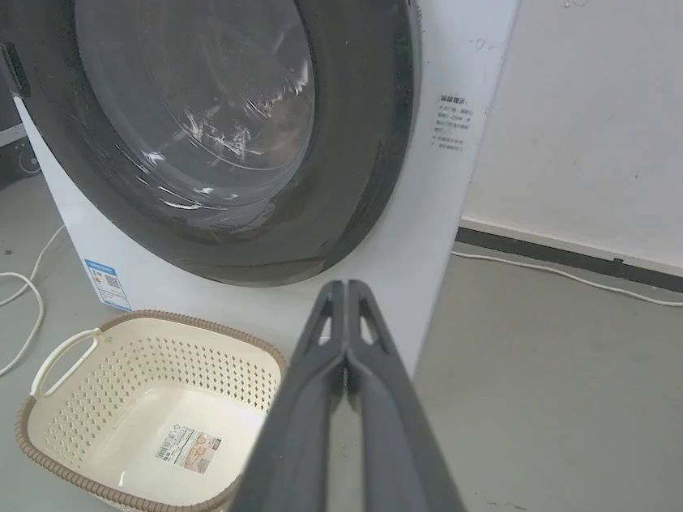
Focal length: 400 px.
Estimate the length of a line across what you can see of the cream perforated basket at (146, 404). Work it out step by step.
Actual size ≈ 25.6 cm
Edge pixels: (106, 501), (183, 316)
Size in the image = √((183 − 106)² + (501 − 316)²) = 200 px
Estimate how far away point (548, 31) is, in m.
0.713
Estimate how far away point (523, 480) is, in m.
0.578
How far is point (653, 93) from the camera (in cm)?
71.2
